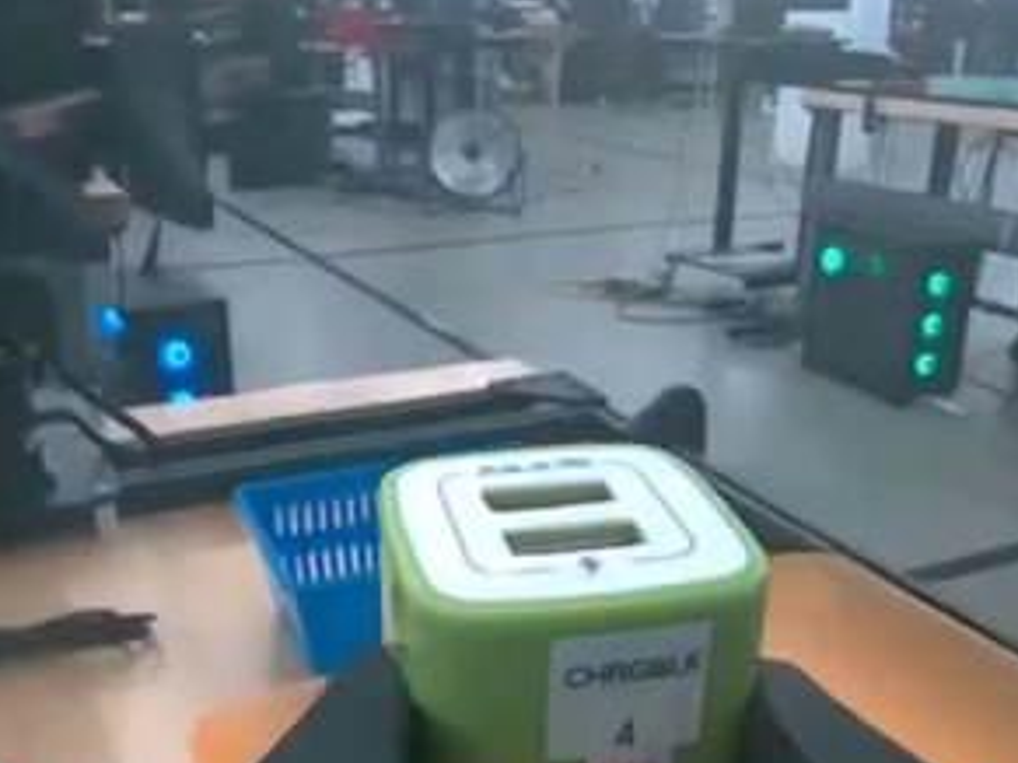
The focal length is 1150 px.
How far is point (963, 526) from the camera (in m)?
2.635
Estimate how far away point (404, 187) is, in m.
5.137
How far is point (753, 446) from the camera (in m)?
3.089
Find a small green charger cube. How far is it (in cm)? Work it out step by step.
Position in the image: (575, 565)
Edge pixels: (416, 710), (751, 686)
Span in pixels = √((751 − 416)² + (710 − 686)²) = 336 px
Real span ≈ 2.9 cm
Distance from the camera = focal length × real span ÷ span in pixels = 1150 × 2.9 ÷ 336 = 9.9 cm
